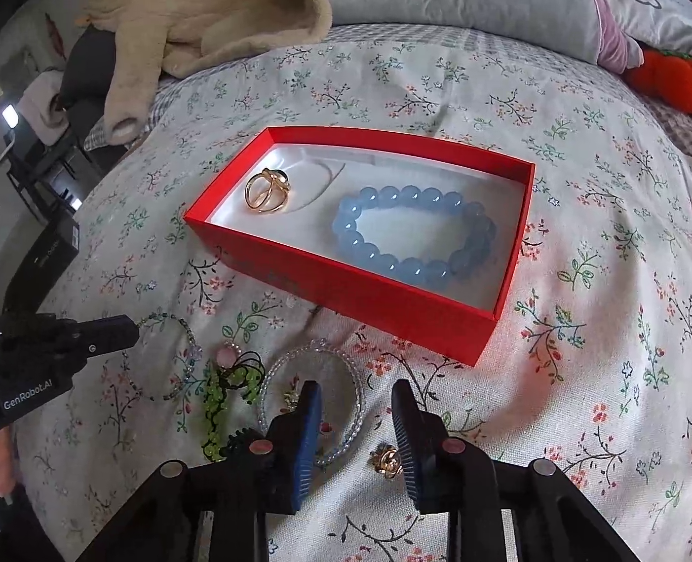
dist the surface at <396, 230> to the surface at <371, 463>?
About 0.110 metres.
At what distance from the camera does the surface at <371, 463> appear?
About 0.118 metres.
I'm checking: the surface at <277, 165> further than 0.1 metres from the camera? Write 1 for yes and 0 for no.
1
